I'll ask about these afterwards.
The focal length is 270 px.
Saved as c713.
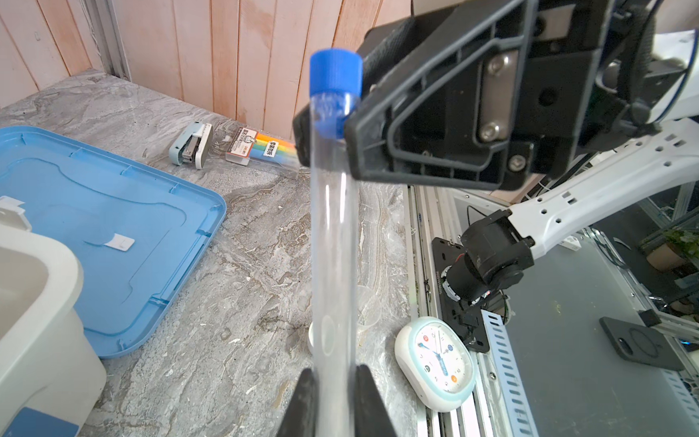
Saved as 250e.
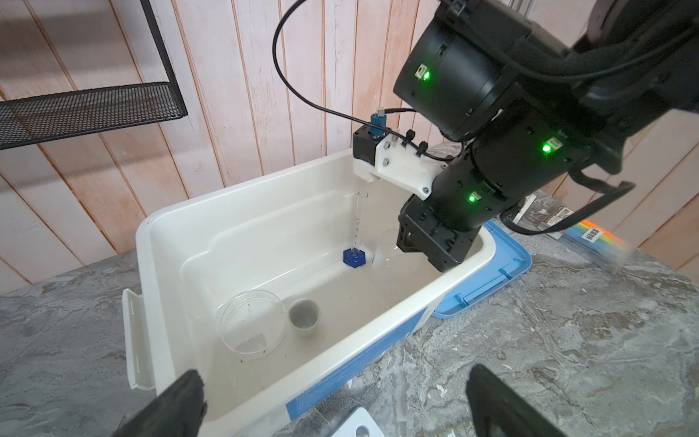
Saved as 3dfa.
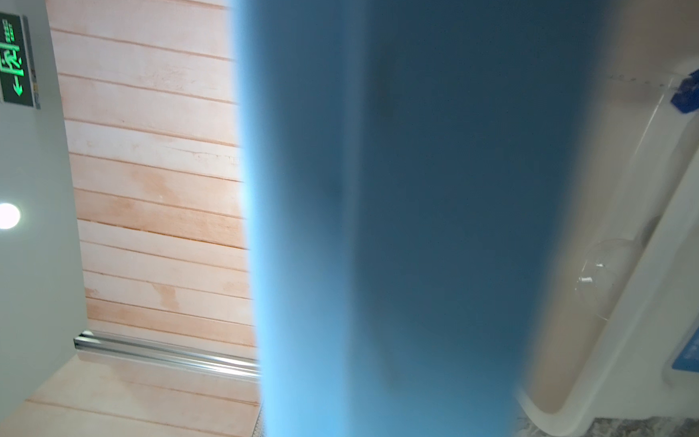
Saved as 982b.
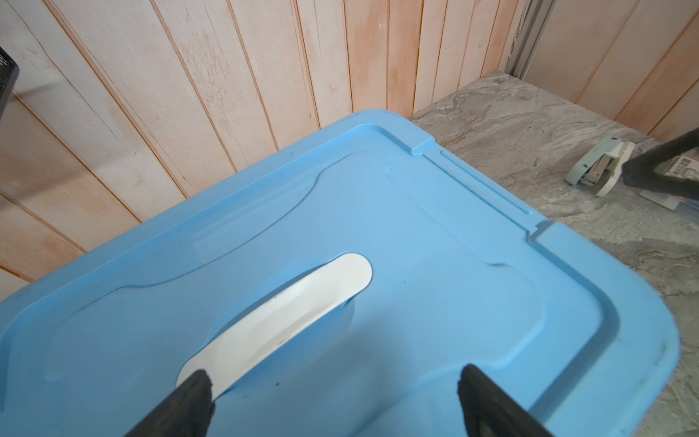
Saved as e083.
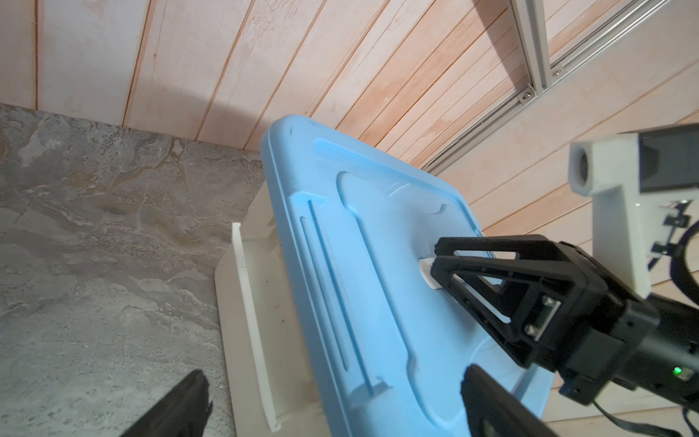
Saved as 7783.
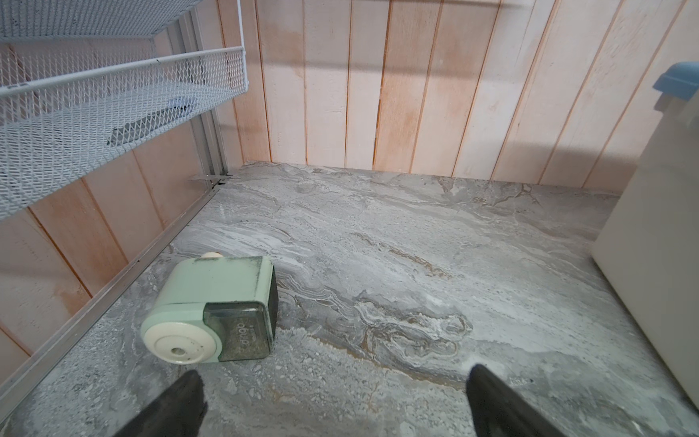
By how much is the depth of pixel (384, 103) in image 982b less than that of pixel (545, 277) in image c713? 101 millimeters
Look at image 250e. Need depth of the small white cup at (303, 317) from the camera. Around 369 millimeters
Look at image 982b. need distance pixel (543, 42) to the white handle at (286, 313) Around 726 millimeters
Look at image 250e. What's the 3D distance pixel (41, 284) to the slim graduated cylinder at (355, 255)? Around 513 millimeters
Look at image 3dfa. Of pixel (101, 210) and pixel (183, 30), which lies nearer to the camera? Pixel (183, 30)
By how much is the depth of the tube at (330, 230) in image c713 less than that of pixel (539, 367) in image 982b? 44 millimeters
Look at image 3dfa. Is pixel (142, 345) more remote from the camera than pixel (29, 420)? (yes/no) Yes
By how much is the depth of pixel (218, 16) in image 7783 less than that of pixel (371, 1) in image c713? 113 millimeters
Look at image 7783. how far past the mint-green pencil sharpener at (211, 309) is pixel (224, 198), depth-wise Around 215 millimeters
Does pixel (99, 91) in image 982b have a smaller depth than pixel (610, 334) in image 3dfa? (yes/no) No
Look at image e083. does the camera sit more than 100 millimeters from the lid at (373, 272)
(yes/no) Yes
